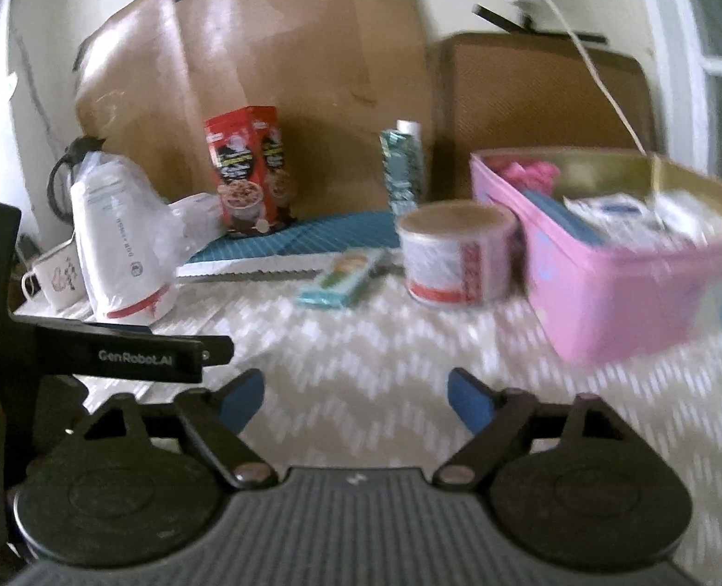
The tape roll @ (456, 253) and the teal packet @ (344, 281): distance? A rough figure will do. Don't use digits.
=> Nine centimetres.
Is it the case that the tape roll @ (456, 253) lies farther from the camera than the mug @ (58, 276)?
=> No.
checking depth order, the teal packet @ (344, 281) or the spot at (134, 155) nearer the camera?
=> The teal packet @ (344, 281).
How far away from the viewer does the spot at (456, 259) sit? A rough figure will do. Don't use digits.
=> Twenty-one centimetres.
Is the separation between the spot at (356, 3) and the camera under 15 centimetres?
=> No.
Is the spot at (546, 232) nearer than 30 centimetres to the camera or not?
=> Yes.
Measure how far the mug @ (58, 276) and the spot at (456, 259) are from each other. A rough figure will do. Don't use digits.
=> Fifty-one centimetres.
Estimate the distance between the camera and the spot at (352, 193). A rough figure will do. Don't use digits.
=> Fifty-three centimetres.
